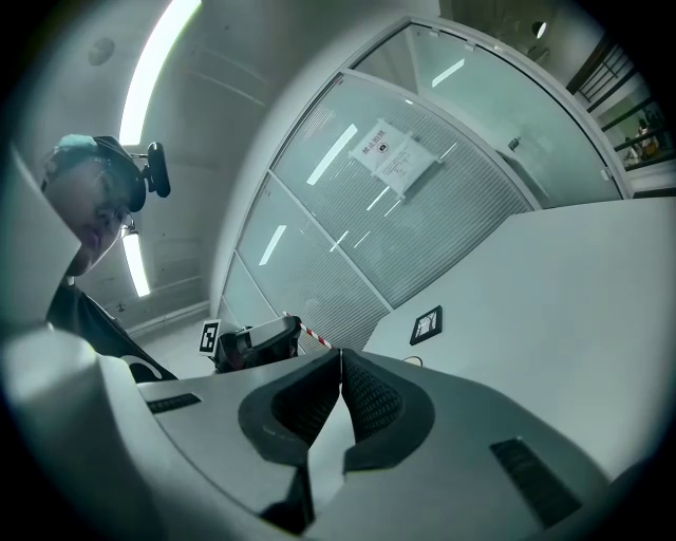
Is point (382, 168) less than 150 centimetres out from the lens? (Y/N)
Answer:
Y
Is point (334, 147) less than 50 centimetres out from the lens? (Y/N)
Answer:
N
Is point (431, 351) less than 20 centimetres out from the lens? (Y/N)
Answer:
N
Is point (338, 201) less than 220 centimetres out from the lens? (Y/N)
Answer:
Y
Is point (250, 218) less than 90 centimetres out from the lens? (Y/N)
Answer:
N
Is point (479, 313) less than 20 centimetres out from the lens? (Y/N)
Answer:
N
